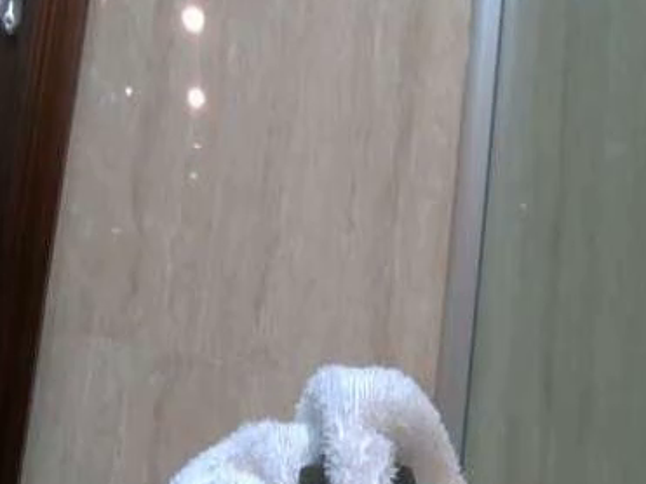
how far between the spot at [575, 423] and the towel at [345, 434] Measured point to point, the spot at [575, 423] and the towel at [345, 434] are 41.8 centimeters apart.
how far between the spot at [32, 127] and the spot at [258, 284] Measured point to point, the spot at [32, 127] and the spot at [258, 284] are 29.9 centimeters apart.
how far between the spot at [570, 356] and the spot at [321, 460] Measured point to point, the spot at [570, 356] and the spot at [321, 460] are 44.1 centimeters apart.
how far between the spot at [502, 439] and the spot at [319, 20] Measured point to point, the spot at [502, 439] and the spot at [319, 20] are 47.0 centimeters apart.
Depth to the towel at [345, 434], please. Seen from the camera, the towel at [345, 434] lies at a depth of 18.5 centimeters.
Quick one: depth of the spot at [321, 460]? In camera coordinates, the spot at [321, 460] has a depth of 18.3 centimeters.
